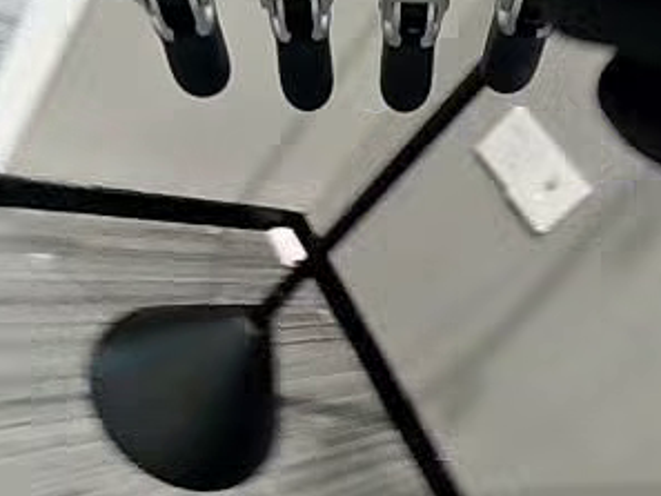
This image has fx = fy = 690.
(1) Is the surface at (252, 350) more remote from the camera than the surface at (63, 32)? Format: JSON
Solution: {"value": true}
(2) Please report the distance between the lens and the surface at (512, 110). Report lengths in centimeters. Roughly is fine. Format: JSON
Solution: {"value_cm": 103}
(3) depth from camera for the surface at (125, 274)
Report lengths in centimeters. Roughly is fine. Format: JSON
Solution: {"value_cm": 89}
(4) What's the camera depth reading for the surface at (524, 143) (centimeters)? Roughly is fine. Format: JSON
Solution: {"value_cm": 101}
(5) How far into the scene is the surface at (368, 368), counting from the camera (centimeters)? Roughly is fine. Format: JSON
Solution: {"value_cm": 101}
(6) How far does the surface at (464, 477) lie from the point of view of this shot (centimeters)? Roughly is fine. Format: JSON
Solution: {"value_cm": 100}
